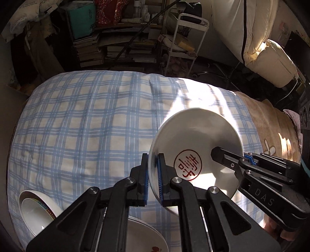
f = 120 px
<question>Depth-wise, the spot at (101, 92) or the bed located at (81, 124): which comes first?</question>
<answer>The bed located at (81, 124) is closer to the camera.</answer>
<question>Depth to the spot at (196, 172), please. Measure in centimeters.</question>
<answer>That's 13.6 centimeters.</answer>
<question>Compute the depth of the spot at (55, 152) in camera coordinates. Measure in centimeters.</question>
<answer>Close to 19.4 centimeters.</answer>
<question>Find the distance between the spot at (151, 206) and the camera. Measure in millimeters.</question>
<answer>Somewhere near 187 millimeters.</answer>
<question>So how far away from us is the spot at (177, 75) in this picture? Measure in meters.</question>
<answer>Around 0.865 meters.</answer>
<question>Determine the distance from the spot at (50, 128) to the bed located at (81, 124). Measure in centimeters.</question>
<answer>Around 9.6 centimeters, point to point.</answer>
